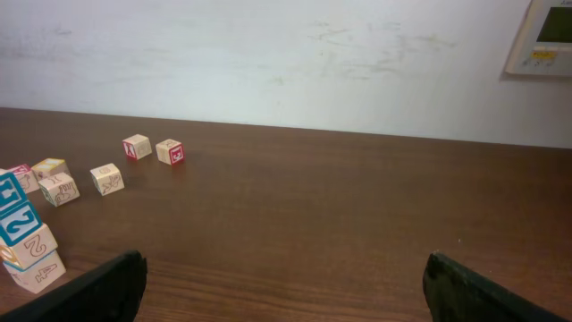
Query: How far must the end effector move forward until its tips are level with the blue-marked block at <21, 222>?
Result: 126 millimetres.
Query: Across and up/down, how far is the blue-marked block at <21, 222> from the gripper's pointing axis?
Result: Left by 223 millimetres, down by 78 millimetres.
